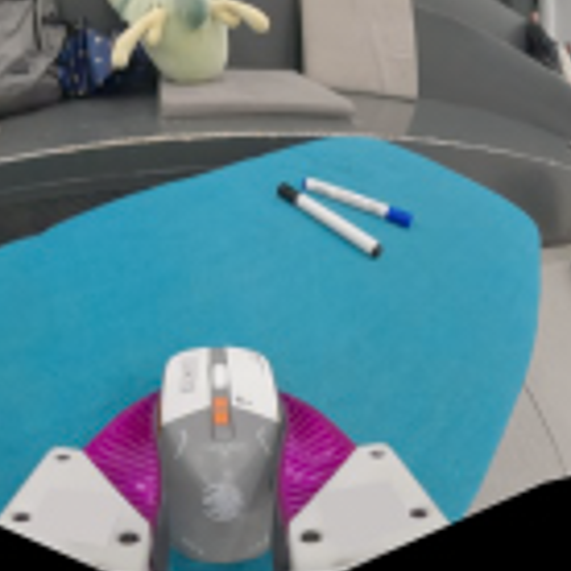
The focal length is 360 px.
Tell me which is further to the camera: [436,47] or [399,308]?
[436,47]

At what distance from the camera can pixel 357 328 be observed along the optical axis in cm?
28.4

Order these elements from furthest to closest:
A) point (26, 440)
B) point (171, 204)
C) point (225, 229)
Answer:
point (171, 204) > point (225, 229) > point (26, 440)

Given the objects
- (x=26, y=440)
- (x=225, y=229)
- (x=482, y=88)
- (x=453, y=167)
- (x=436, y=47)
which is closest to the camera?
(x=26, y=440)

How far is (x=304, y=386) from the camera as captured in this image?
237 mm

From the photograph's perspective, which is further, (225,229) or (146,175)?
(146,175)

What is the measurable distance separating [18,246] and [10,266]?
0.131ft

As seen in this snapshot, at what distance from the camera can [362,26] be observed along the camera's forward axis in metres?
0.992

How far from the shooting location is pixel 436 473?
0.196 metres

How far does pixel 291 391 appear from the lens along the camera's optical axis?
0.233 meters

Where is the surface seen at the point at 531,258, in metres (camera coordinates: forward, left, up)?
(0.430, -0.363, 0.030)

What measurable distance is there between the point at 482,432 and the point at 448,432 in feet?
0.108

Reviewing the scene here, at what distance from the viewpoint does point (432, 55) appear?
3.849 ft

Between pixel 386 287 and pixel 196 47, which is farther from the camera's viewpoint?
pixel 196 47

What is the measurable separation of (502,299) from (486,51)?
158.2 centimetres

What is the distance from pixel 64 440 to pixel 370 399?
0.198m

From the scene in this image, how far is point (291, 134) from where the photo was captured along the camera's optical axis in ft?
2.134

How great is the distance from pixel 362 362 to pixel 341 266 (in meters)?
0.110

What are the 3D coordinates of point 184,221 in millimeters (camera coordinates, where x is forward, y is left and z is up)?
(368, 106, 68)

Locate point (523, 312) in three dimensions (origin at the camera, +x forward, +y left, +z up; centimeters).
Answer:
(33.6, -26.9, -3.5)

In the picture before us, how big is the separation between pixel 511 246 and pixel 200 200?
1.409 feet

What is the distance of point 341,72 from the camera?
104.7 centimetres

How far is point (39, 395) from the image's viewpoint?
0.189 m
